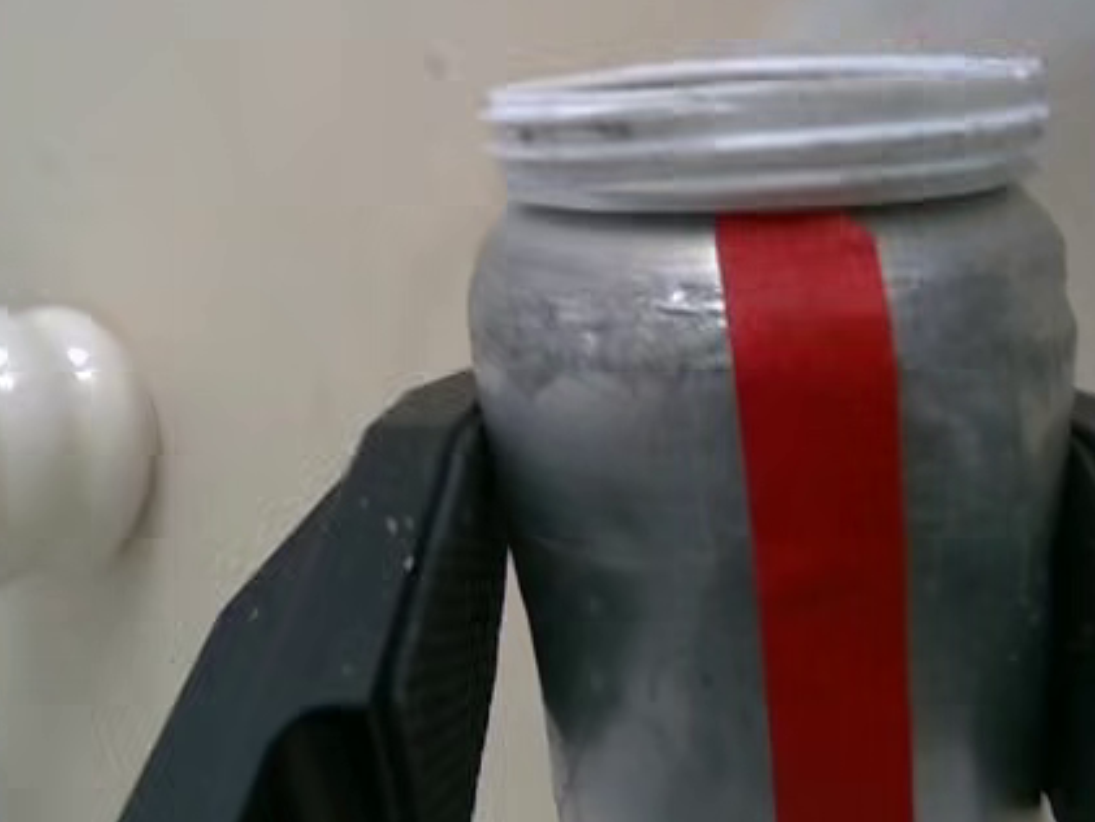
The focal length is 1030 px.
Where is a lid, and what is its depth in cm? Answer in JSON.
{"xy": [745, 133], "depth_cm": 6.6}
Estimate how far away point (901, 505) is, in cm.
6.6
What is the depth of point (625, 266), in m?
0.068
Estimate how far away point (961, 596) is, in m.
0.069
